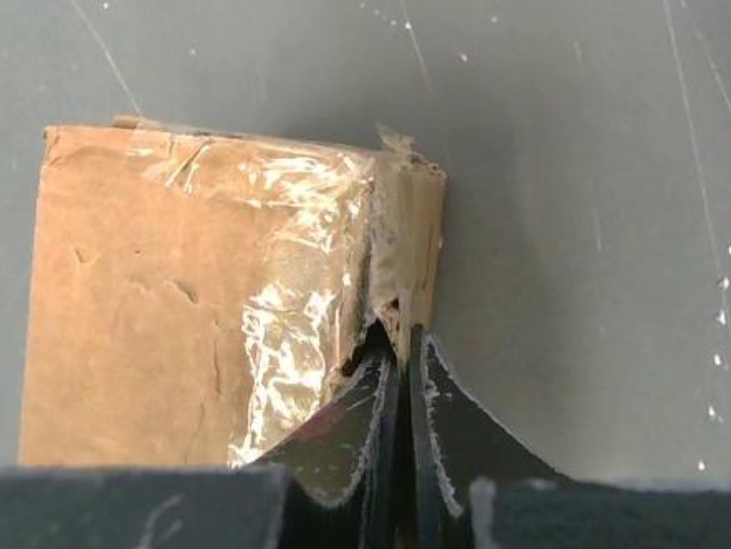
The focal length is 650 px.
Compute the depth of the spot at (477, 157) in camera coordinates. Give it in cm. 18.3 cm
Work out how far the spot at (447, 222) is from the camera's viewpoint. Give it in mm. 189 mm
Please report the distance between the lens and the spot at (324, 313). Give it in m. 0.122 m
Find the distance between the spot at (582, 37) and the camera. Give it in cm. 16.7 cm
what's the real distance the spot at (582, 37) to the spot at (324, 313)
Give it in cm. 10.6 cm
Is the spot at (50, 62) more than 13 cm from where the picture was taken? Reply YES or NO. YES
